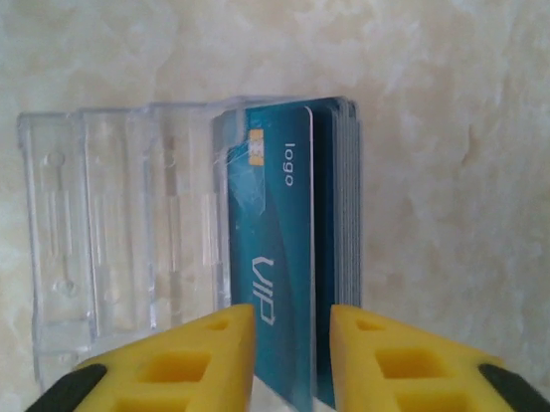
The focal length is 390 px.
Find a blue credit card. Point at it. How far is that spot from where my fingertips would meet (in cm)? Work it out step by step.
Where the fingertips would meet: pixel (294, 325), depth: about 9.3 cm
Blue credit card: pixel (270, 167), depth: about 11.8 cm
Ahead = object depth - fingertip depth = 11.8 - 9.3 = 2.5 cm
Right of the fingertips: about -0.7 cm
Down from the fingertips: about -3.8 cm
Distance = sqrt(ahead^2 + right^2 + down^2) = sqrt(2.5^2 + (-0.7)^2 + (-3.8)^2) = 4.6 cm
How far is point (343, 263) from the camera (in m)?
0.107
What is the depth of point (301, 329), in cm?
11.0
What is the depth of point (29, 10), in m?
0.176
